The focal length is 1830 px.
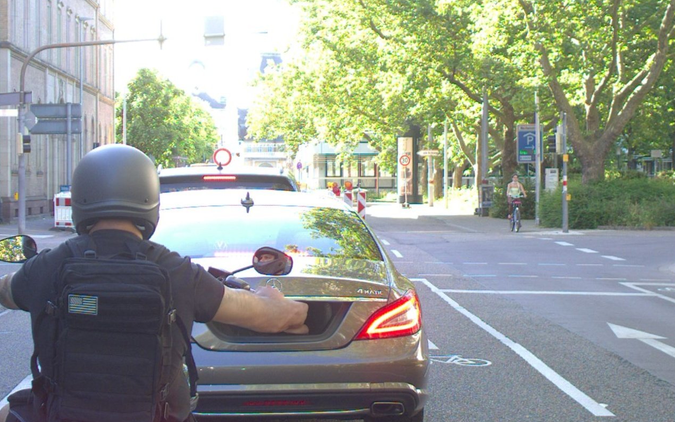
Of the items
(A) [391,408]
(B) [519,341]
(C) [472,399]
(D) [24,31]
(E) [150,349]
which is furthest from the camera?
(D) [24,31]

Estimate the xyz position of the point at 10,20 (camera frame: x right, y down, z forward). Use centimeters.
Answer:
(-1076, -623, 5996)

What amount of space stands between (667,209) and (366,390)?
149ft

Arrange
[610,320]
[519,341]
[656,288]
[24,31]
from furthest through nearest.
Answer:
[24,31], [656,288], [610,320], [519,341]

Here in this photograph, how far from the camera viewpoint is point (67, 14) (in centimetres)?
7274

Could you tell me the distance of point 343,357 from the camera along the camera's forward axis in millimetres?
9249

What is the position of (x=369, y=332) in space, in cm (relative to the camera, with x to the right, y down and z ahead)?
(16, 61, 924)

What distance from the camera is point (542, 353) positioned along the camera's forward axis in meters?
16.0

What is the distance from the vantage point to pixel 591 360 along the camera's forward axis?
15565mm

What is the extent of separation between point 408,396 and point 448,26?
6232 centimetres

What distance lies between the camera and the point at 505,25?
58.0m

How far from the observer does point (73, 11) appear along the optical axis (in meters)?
74.5

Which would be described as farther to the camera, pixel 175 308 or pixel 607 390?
pixel 607 390

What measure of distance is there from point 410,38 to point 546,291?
157ft

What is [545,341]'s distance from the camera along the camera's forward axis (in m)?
17.2

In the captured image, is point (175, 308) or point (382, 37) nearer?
point (175, 308)

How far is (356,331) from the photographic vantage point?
9208 millimetres

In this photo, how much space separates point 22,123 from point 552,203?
17.8 meters

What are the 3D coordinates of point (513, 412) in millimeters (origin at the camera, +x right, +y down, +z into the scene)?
(1150, 1305, 11987)

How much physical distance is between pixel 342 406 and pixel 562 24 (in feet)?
166

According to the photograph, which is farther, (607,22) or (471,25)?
(471,25)

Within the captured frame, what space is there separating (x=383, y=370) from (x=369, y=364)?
9 cm

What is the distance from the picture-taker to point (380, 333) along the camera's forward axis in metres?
8.91
